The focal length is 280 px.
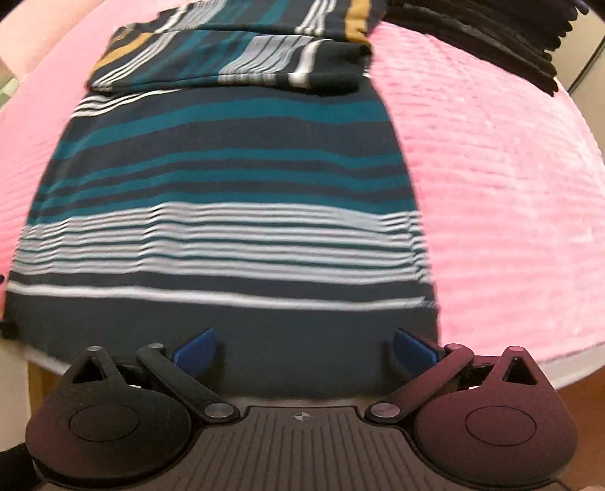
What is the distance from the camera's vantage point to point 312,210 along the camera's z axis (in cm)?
20.8

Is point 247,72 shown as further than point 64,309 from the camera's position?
Yes

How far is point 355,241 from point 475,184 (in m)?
0.130

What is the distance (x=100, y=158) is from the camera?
24.0 centimetres

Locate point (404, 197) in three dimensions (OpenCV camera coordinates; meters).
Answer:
(0.083, -0.049, 0.207)

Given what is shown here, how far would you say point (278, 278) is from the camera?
0.189m

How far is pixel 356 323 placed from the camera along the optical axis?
0.175 m

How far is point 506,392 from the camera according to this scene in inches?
2.09

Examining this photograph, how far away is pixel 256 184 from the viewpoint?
219 millimetres

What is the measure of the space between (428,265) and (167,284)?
0.192m

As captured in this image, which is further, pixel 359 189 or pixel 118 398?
pixel 359 189

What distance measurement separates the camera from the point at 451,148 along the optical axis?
0.220 metres

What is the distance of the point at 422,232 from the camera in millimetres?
196

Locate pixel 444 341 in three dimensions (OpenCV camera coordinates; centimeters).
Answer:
(10.0, 5.7, 16.8)

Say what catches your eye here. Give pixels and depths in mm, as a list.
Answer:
- pink cover (511, 212): 197 mm
- folded sleeves (235, 60): 262 mm

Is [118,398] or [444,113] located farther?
[444,113]

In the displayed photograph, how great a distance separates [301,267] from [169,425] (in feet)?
0.489

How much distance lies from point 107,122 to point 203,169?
184 mm
